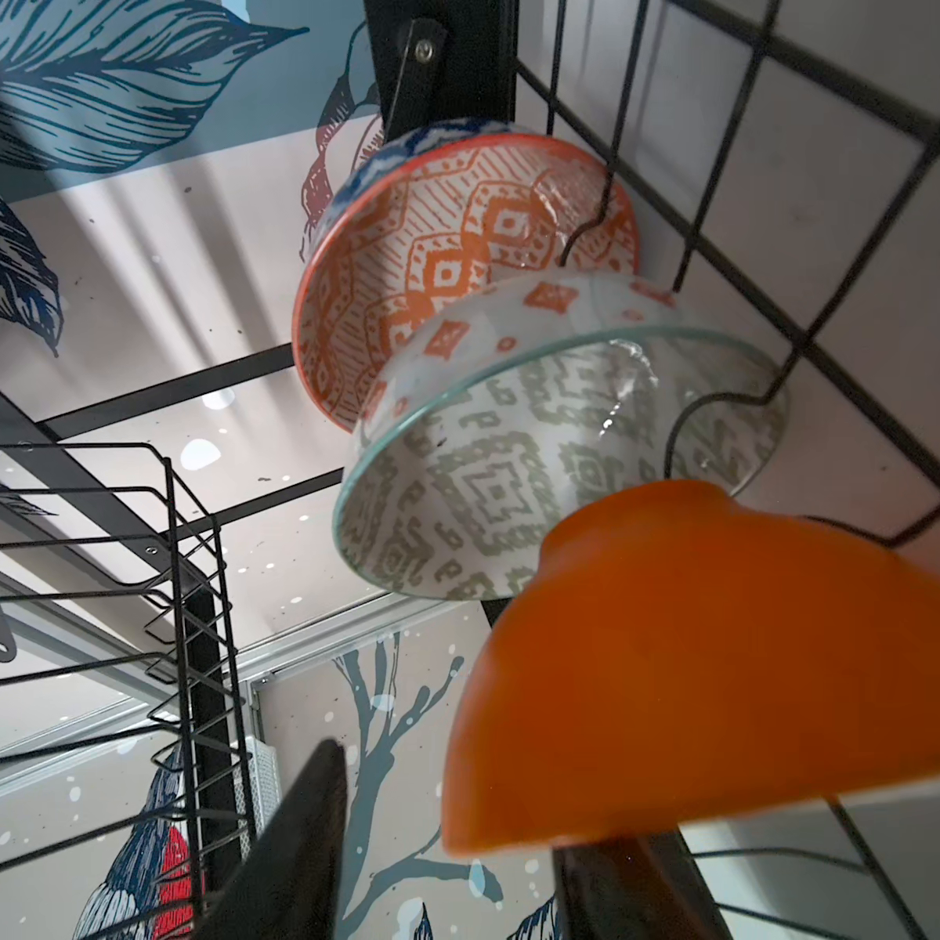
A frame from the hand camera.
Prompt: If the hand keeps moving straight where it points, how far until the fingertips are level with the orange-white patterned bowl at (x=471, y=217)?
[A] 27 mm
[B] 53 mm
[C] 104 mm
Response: C

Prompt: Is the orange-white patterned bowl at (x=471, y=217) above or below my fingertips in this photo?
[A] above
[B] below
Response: A

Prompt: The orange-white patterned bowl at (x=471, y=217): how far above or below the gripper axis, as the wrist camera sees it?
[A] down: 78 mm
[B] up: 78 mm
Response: B

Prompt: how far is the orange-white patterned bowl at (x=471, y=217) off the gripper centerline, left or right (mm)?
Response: Right: 10 mm

